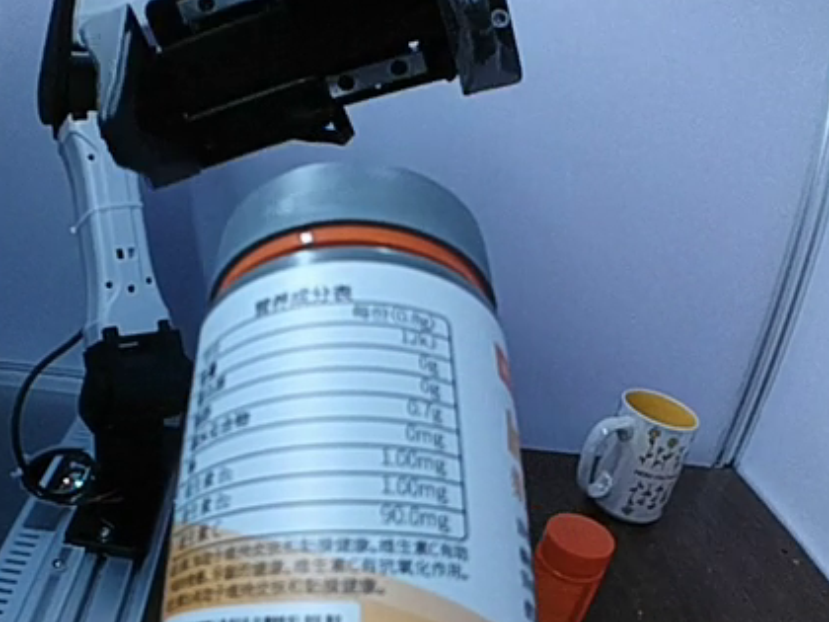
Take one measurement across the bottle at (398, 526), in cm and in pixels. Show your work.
True span: about 4.5 cm
Edge pixels: (174, 526), (526, 526)
Span in pixels = 526 - 174 = 352 px
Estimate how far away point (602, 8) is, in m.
0.59
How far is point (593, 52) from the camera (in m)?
0.61
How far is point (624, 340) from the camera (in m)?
0.78
